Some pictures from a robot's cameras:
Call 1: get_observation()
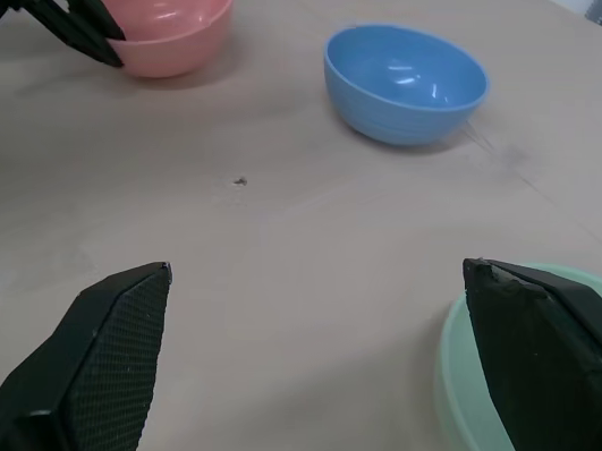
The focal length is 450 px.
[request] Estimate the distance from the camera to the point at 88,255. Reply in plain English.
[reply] Relative to the camera, the point at 88,255 sits at a depth of 10.0 inches.
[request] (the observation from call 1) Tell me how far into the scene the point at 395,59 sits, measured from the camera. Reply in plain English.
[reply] The point at 395,59 lies at roughly 15.7 inches from the camera.
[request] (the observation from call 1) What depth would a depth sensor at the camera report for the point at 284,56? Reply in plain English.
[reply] From where the picture was taken, the point at 284,56 is about 17.0 inches away.
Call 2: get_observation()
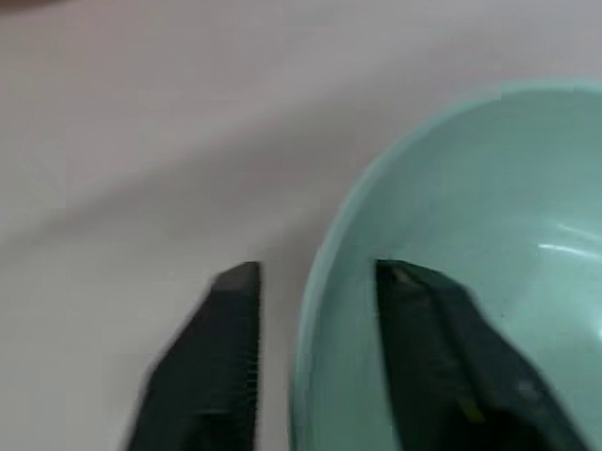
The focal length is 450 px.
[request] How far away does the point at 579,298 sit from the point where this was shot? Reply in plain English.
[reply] The estimated depth of the point at 579,298 from the camera is 5.1 inches.
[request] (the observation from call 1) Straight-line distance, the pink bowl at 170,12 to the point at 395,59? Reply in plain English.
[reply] Straight-line distance, the pink bowl at 170,12 to the point at 395,59: 8.4 inches.
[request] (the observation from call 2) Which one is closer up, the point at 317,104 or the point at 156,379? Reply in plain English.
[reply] Between the point at 156,379 and the point at 317,104, the nearer to the camera turns out to be the point at 156,379.
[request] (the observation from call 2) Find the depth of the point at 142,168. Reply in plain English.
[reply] From the lens, the point at 142,168 is about 5.3 inches away.
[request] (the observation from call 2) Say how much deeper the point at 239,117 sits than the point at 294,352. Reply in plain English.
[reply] From the camera, the point at 239,117 is more distant than the point at 294,352 by 2.2 inches.
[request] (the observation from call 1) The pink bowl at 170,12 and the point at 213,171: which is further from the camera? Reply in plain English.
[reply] From the camera's viewpoint, the farther of the pink bowl at 170,12 and the point at 213,171 is the pink bowl at 170,12.
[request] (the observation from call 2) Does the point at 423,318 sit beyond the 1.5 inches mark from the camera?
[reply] yes
